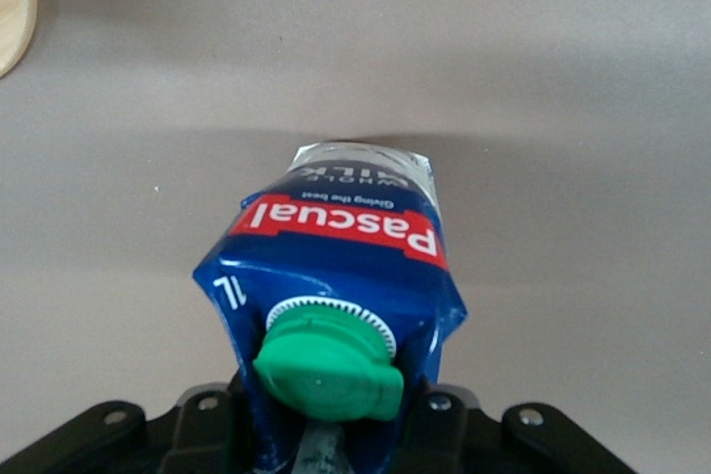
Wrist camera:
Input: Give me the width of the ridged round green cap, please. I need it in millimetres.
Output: 34
